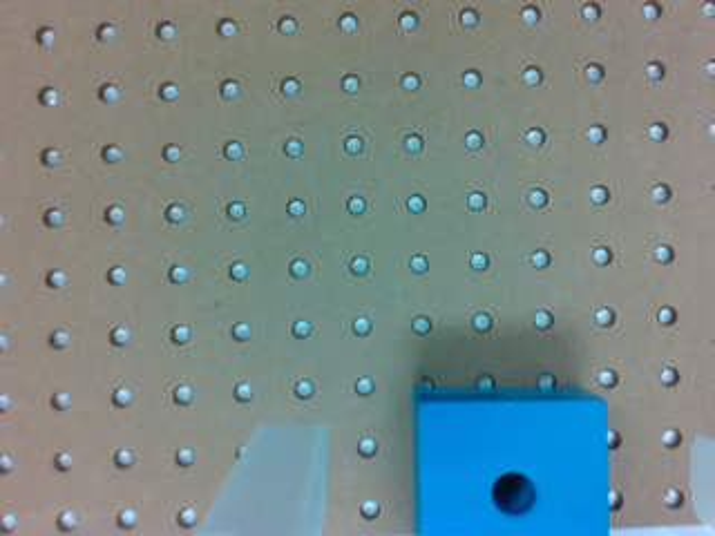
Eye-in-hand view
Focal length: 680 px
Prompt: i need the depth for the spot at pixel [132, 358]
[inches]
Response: 11.0 in or so.

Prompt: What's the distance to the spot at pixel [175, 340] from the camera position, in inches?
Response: I'd say 11.0 in.

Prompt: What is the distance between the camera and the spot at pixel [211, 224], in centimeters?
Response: Around 27.9 cm.

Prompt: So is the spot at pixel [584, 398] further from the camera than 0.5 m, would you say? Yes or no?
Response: No

